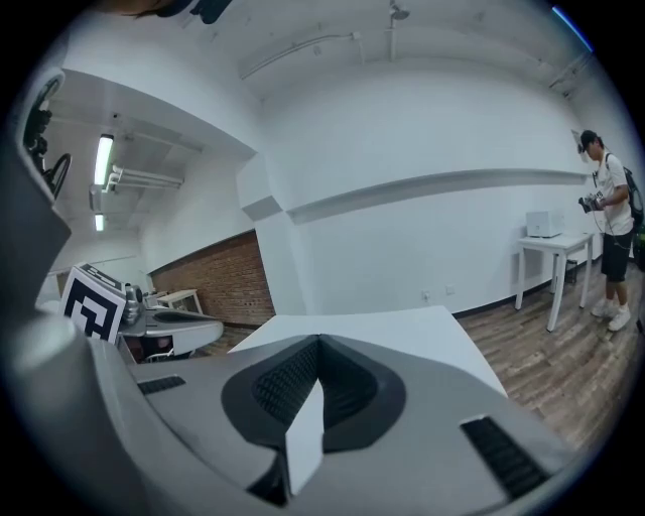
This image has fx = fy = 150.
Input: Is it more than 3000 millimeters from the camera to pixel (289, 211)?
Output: No
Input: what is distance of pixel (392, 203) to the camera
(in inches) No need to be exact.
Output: 49 inches
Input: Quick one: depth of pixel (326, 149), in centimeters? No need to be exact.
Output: 118 centimeters
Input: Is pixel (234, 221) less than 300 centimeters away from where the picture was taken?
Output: Yes
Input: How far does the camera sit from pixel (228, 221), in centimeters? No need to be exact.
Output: 162 centimeters
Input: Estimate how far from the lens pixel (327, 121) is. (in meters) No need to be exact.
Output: 1.13 meters
